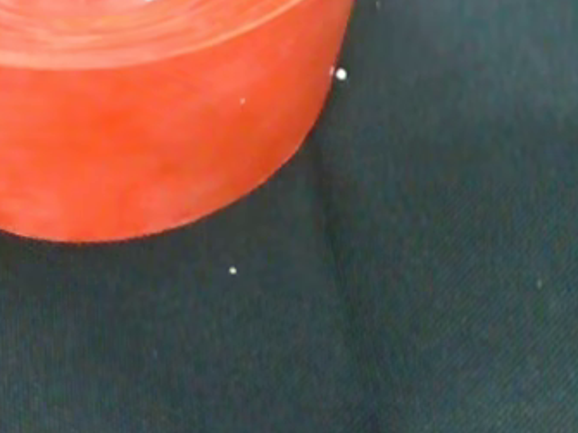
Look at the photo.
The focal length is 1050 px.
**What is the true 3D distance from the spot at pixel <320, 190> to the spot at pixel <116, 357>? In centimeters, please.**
approx. 4.6 cm

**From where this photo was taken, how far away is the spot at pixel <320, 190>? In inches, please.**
approx. 7.2 in

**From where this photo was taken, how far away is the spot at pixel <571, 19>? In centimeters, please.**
approx. 20.8 cm

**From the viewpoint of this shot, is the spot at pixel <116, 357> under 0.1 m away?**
no

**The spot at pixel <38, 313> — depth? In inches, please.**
approx. 6.6 in

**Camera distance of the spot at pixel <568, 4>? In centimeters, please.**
approx. 20.9 cm

